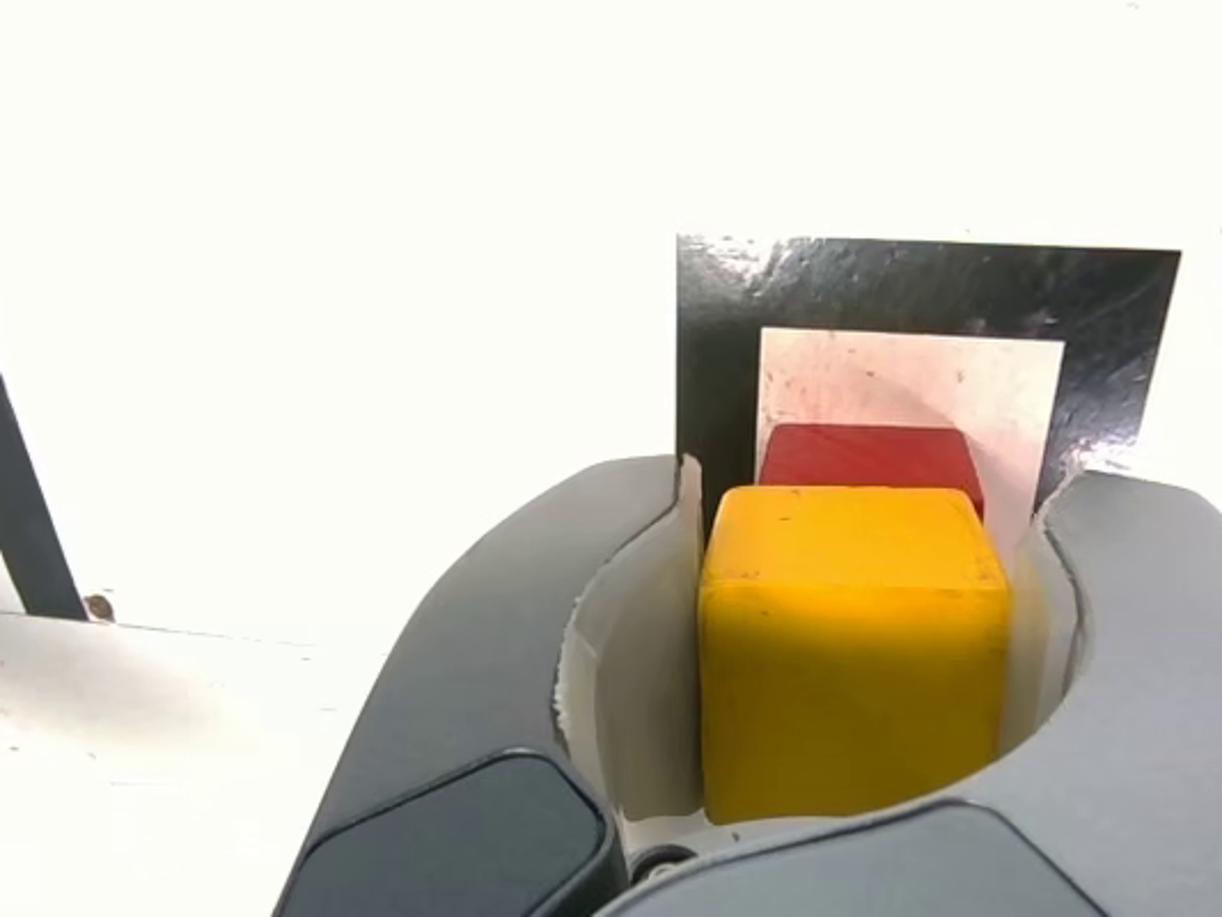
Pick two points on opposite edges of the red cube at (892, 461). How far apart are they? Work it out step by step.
True span ≈ 4.2 cm
Opposite edges: (767, 442), (976, 474)
Span in pixels = √((976 − 767)² + (474 − 442)²) = 211 px
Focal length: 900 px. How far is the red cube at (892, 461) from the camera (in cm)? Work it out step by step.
Distance = focal length × true span ÷ span in pixels = 900 × 4.2 ÷ 211 = 17.9 cm
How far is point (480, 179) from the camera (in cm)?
18.4
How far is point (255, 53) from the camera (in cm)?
18.0
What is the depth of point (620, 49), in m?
0.169
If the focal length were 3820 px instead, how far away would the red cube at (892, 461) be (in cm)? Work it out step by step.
Distance = focal length × true span ÷ span in pixels = 3820 × 4.2 ÷ 211 = 76.0 cm
